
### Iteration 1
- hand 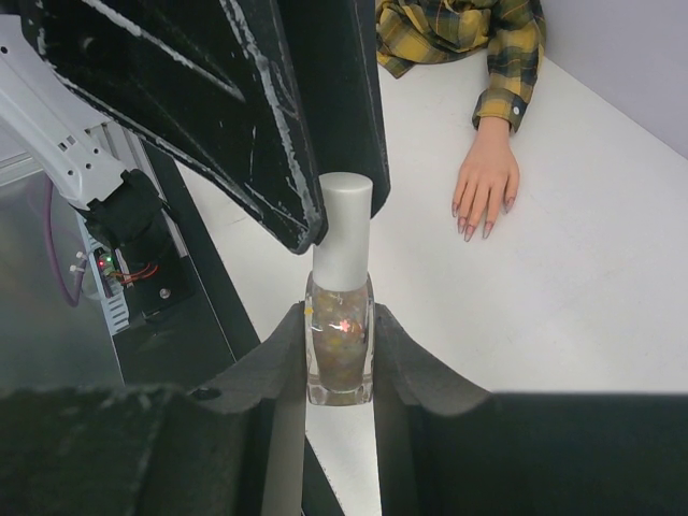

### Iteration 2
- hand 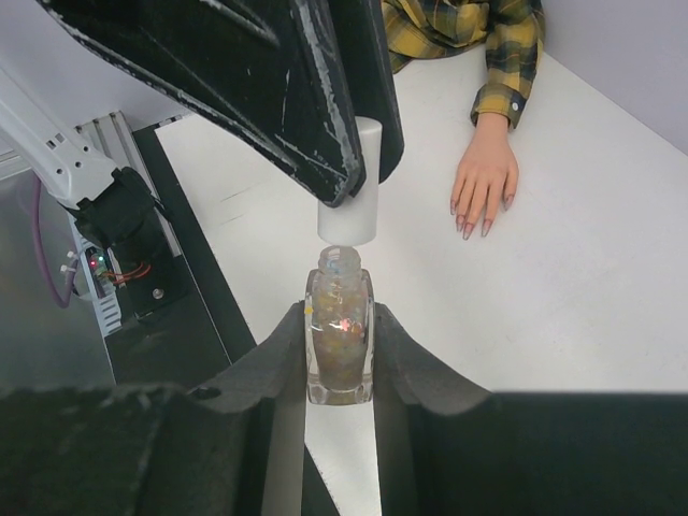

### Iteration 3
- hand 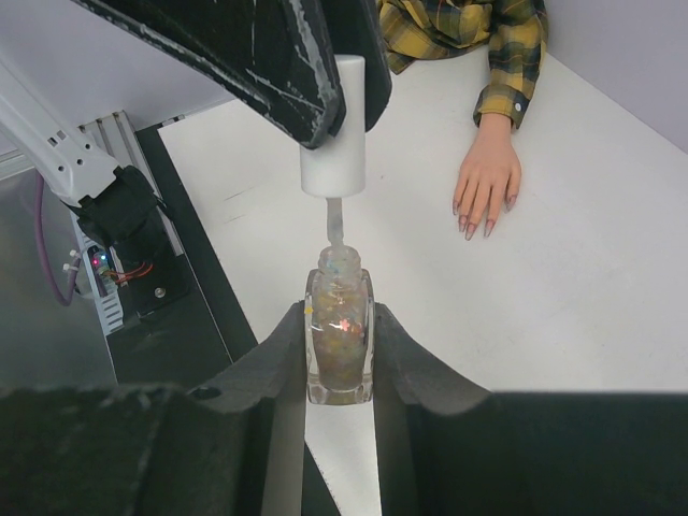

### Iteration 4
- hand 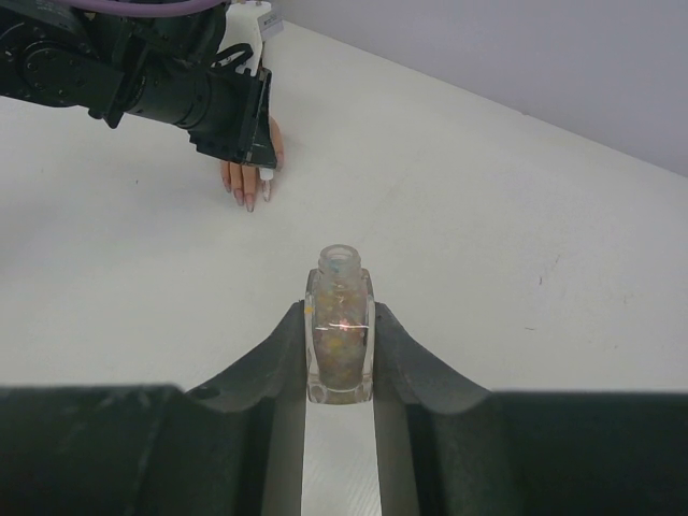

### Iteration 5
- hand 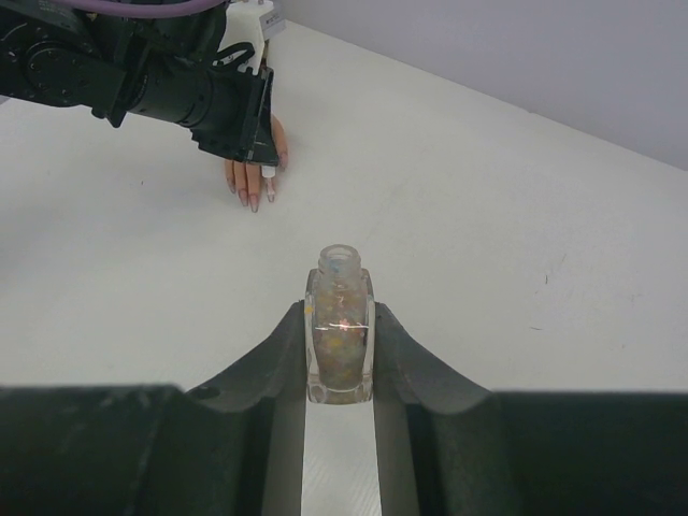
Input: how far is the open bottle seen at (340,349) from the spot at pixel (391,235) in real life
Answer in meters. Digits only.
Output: 0.411
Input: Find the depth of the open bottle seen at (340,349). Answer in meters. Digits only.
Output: 0.122
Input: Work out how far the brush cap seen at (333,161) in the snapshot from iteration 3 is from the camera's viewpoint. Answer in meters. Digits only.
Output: 0.098
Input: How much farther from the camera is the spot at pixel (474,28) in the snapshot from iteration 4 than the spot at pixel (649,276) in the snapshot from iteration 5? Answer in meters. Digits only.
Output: 0.103
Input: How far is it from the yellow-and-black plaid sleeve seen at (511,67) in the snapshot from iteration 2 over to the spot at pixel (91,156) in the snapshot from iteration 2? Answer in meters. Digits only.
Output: 0.628
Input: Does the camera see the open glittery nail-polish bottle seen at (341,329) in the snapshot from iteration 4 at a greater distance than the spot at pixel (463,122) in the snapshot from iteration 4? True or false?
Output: False.
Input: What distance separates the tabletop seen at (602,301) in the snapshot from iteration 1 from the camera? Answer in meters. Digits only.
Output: 0.534
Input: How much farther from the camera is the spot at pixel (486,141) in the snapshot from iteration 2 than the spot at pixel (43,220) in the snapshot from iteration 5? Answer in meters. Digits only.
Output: 0.105
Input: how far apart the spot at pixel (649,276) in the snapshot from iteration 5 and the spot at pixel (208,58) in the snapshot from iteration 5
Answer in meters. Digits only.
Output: 0.542
